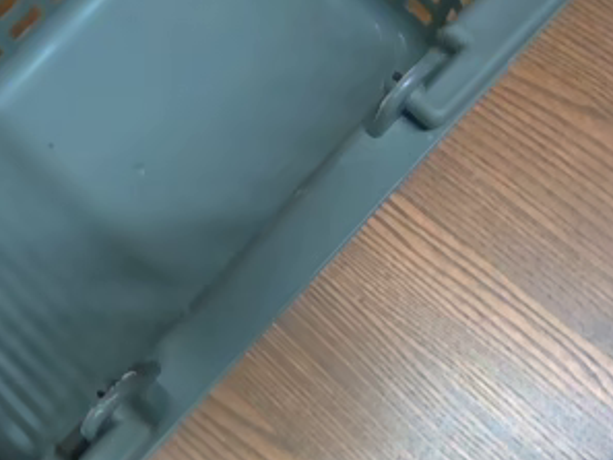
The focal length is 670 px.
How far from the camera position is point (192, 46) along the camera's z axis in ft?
1.442

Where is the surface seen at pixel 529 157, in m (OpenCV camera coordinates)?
(0.139, -0.046, 0.436)

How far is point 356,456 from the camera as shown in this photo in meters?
0.403

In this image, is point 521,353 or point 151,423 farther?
point 521,353

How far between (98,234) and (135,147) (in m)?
0.061

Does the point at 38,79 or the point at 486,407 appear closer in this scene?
the point at 486,407

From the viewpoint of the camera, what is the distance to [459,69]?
5.58 inches

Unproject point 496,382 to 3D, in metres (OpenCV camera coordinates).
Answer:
(0.111, 0.091, 0.408)

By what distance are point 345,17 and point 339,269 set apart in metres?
0.164

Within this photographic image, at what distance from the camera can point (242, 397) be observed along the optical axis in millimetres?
412

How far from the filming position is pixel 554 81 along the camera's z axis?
1.461 ft

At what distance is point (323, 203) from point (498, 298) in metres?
0.298

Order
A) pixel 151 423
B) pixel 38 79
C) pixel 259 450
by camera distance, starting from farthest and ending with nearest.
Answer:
pixel 38 79
pixel 259 450
pixel 151 423

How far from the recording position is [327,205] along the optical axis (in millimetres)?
147

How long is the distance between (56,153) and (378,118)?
33.7 cm

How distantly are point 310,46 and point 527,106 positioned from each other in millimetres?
144

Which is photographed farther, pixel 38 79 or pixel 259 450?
pixel 38 79

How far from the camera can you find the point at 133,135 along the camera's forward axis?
43.0 centimetres

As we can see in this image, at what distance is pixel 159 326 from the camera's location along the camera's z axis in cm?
40.6

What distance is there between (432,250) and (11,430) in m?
0.282

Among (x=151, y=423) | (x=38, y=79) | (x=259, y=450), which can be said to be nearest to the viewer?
(x=151, y=423)

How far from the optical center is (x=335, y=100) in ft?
1.413

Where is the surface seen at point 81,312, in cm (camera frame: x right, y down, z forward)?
(-14.1, 5.2, 41.0)
